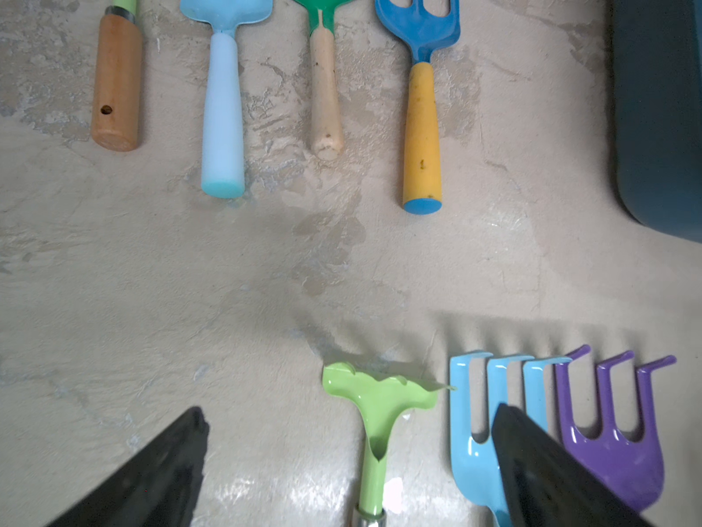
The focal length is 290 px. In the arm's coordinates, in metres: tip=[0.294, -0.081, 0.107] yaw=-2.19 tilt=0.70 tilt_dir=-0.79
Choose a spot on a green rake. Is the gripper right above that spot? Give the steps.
Green rake: pixel (380, 396)
Spot straight below the gripper: (338, 377)
Gap right in the picture ≈ 0.026 m
Gap up in the picture ≈ -0.011 m
Picture right, in the arm's axes = (cos(yaw), sin(yaw)) = (cos(-2.19), sin(-2.19)) = (-0.580, -0.814)
Picture up, in the arm's axes = (-sin(yaw), cos(yaw)) = (0.814, -0.580)
Move = gap right × picture right + gap up × picture up = 0.026 × (-0.580, -0.814) + (-0.011) × (0.814, -0.580) = (-0.024, -0.015) m
New position = tip + move = (0.294, -0.081) + (-0.024, -0.015) = (0.270, -0.096) m
Distance to move = √((-0.024)² + (-0.015)²) = 0.028 m
Lined up (within 0.02 m)? 0.028 ≥ 0.02, so no
